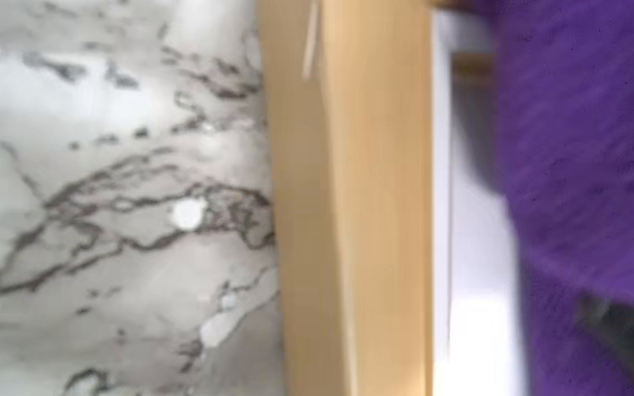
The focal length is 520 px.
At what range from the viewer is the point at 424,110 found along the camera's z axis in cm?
6.7

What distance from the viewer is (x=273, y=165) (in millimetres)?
78

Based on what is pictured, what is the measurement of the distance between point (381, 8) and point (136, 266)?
45 mm

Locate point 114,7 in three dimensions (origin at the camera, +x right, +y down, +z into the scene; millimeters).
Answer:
(-25, -21, 71)

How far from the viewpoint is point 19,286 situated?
0.067 metres

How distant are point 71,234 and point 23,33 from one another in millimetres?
23

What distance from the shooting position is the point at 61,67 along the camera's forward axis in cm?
6.9

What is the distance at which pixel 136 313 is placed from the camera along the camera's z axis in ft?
0.240

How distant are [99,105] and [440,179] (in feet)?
0.146

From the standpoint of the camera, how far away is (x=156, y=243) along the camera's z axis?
0.243 ft

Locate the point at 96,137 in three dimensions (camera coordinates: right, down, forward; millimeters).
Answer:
(-28, -7, 70)

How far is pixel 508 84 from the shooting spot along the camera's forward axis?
6.3 centimetres

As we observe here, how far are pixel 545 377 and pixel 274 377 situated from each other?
0.166ft

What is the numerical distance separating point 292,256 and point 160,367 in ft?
0.081

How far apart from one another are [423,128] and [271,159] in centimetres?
2.3

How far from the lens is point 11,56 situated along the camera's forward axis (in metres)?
0.066

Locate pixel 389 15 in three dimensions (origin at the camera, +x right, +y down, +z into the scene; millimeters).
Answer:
(9, -20, 64)

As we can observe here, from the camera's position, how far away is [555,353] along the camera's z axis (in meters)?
0.090
